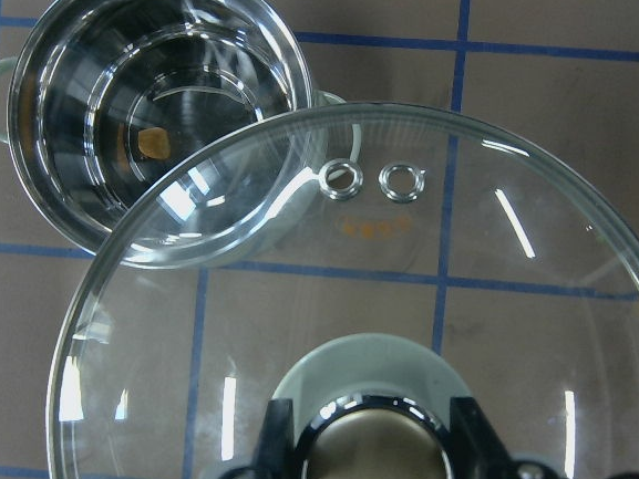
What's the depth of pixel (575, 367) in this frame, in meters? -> 0.413
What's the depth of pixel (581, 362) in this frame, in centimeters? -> 40.4
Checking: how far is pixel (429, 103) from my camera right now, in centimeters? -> 50.5
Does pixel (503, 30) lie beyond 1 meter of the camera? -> no
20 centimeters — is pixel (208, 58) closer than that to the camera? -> no
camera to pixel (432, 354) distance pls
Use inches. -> 6.5
